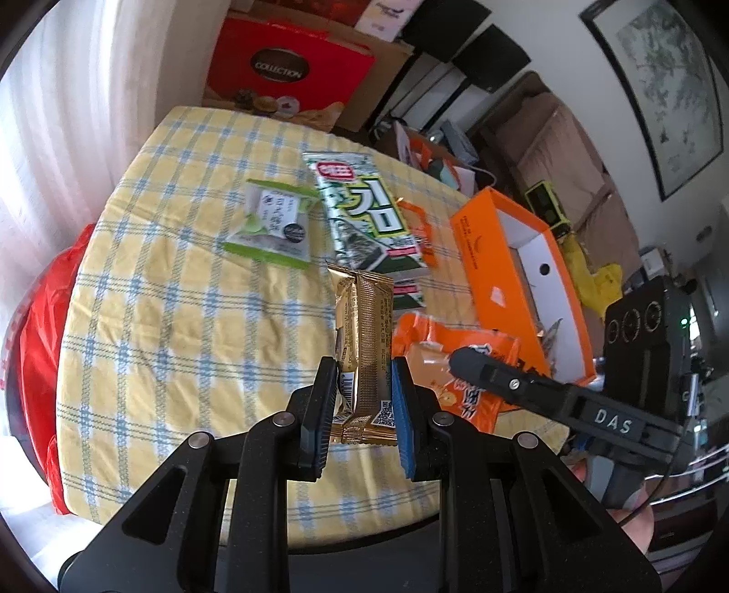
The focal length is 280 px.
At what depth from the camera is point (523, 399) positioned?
0.394ft

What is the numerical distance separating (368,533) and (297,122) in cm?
67.1

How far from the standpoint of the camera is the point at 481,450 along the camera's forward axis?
63 millimetres

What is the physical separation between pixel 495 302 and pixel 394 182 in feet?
0.602

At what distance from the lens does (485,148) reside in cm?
88.3

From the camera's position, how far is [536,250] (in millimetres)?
390

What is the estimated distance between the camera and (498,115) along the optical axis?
0.861m

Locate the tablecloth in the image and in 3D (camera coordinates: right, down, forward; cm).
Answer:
(182, 319), at (-11.6, 1.6, 15.6)

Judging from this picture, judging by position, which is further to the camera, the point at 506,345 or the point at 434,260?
the point at 434,260

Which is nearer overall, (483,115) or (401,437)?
(401,437)

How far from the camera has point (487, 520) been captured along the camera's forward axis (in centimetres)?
4.0

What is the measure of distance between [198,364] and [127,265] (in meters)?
0.090

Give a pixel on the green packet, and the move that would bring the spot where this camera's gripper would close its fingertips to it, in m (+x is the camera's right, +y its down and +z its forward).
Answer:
(274, 228), offset (-0.065, -0.084, 0.067)

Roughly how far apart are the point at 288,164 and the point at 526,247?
38.4 cm

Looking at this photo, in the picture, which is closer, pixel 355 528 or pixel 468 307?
pixel 355 528

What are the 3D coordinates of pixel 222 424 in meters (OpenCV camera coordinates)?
(-0.085, 0.079, 0.143)

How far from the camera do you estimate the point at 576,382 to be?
29.0cm

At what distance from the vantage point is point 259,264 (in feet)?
0.649

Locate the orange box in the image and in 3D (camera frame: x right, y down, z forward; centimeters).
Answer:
[515, 274], at (14.9, -2.0, 24.4)

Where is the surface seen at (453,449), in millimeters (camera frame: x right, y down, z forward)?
(25, 41, 64)

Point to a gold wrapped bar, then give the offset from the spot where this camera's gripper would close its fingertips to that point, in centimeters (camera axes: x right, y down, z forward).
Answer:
(365,338), offset (0.2, -1.6, -1.2)
